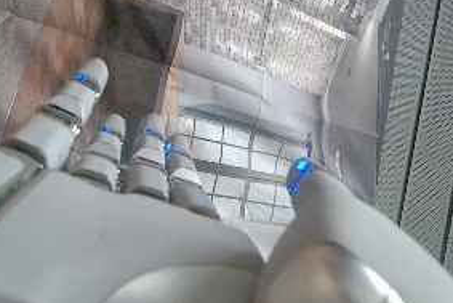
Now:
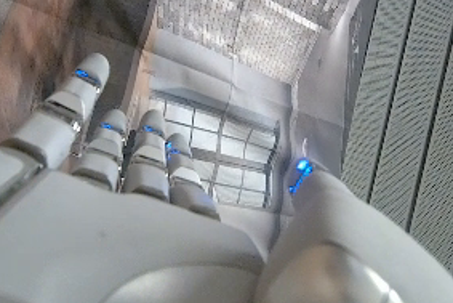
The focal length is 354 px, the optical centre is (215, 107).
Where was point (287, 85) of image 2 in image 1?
[317, 96]
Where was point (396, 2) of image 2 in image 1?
[419, 6]
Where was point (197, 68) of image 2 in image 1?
[225, 82]
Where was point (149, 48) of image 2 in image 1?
[177, 65]
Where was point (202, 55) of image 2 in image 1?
[230, 69]
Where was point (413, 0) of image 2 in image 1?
[437, 4]
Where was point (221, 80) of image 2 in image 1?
[250, 94]
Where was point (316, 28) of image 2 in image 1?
[344, 35]
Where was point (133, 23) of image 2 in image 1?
[161, 40]
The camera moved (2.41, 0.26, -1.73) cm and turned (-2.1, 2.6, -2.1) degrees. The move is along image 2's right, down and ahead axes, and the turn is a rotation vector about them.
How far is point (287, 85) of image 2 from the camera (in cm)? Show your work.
Match in image 1: (317, 96)
Lens distortion: small
With the camera's turn undone = (317, 96) rotated by (2.1, -2.6, 2.1) degrees = (301, 87)
Shift in x = 301 - 287 = 14 px
Pixels from centre = 301 - 215 = 86 px
Depth = (focal length * move right - pixels from centre * move ahead) / shift = (354 * 2.41 - 86 * (-1.73)) / 14 = (853.14 - (-148.78)) / 14 = 1001.92 / 14 = 71.6 cm
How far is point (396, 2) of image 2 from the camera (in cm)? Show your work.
Match in image 1: (419, 6)
Lens distortion: small, but non-square pixels can throw off triangulation
Depth by eye: about 155.6 cm
